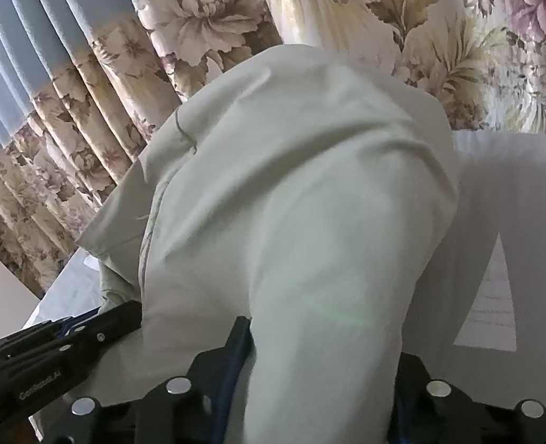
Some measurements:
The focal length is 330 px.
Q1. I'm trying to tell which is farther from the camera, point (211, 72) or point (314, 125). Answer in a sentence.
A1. Between point (314, 125) and point (211, 72), the one that lies farther from the camera is point (211, 72).

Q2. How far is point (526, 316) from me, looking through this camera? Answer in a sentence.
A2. Point (526, 316) is at a depth of 13.3 centimetres.

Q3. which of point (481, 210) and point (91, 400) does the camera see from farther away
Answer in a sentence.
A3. When point (481, 210) and point (91, 400) are compared by camera distance, the farther is point (481, 210).

